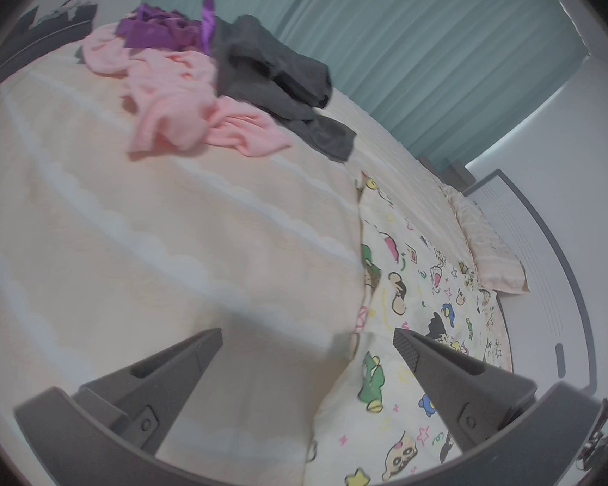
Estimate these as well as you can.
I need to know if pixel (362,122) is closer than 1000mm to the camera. Yes
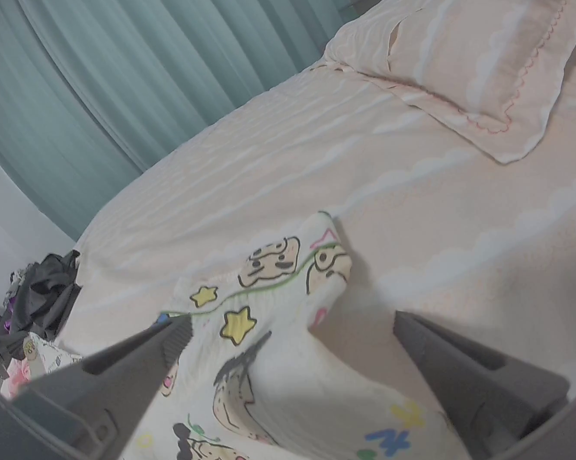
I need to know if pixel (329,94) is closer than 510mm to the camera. Yes
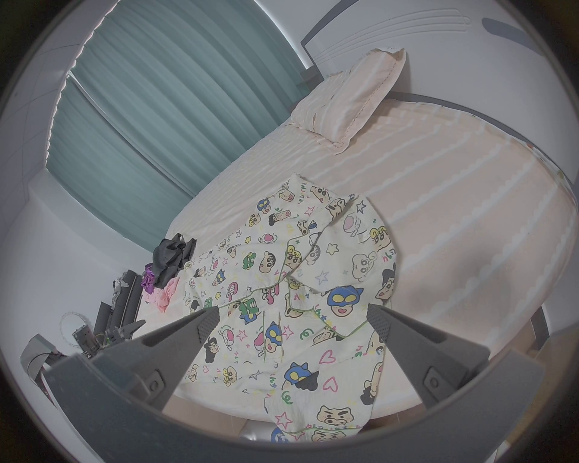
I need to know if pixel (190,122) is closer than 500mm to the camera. No
